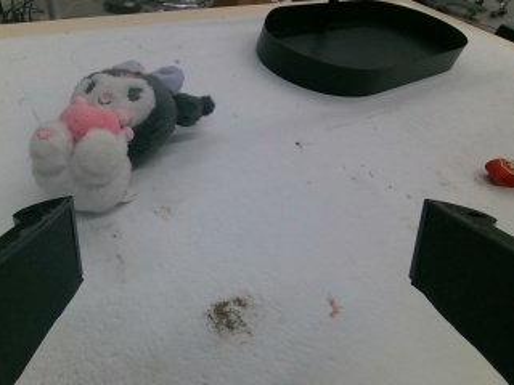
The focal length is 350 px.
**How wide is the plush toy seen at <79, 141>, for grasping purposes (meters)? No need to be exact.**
0.05m

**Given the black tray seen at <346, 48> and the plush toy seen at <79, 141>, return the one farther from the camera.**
the black tray

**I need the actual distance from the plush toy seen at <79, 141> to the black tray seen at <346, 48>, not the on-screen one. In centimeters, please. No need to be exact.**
38cm

